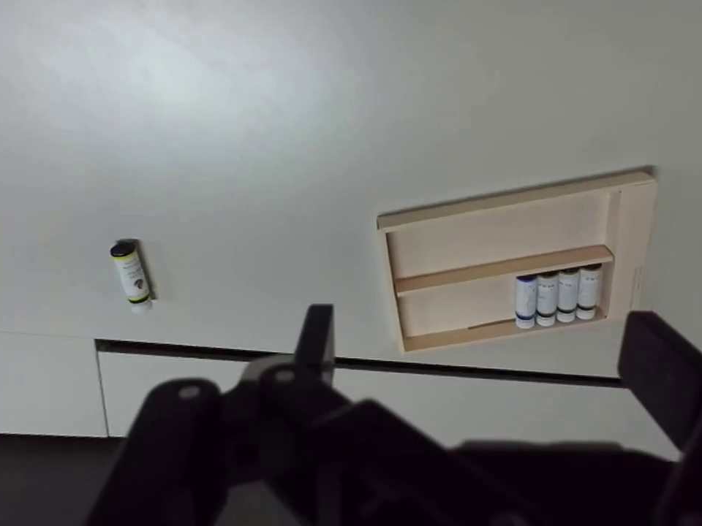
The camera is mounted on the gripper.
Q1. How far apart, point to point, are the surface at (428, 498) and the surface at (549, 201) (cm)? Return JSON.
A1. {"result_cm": 52.3}

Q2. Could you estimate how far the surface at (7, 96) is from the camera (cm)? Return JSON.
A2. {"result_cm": 48.3}

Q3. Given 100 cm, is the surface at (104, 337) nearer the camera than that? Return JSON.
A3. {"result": true}

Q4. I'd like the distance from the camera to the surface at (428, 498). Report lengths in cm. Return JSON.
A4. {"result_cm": 7.3}

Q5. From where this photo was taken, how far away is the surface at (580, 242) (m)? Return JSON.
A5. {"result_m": 0.590}

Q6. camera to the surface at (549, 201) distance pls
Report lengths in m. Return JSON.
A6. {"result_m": 0.548}

